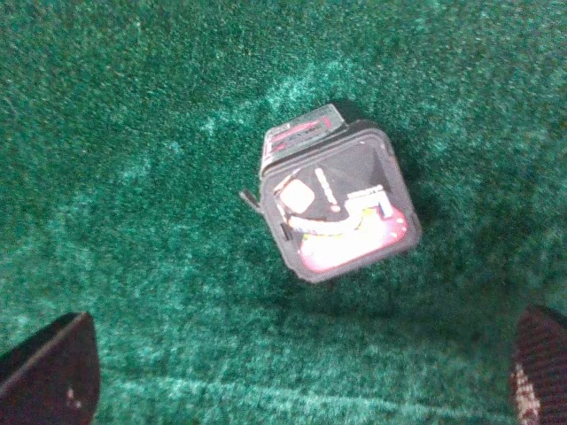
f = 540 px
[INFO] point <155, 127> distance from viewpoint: 24 centimeters
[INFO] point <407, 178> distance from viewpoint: 25 centimeters
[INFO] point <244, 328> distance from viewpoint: 27 centimeters
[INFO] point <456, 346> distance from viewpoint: 27 centimeters
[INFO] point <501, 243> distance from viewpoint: 26 centimeters
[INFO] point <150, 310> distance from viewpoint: 27 centimeters
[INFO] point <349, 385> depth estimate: 28 centimeters
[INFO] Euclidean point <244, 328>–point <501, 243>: 13 centimeters
